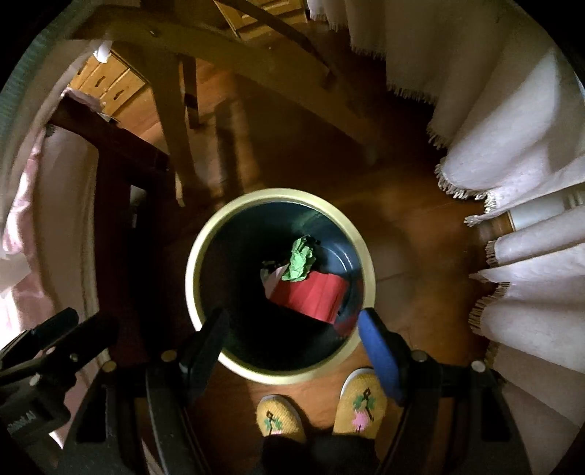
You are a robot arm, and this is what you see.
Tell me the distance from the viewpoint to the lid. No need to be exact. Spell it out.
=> no lid in this image
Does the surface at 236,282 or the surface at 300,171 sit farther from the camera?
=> the surface at 300,171
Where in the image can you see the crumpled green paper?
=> 301,263
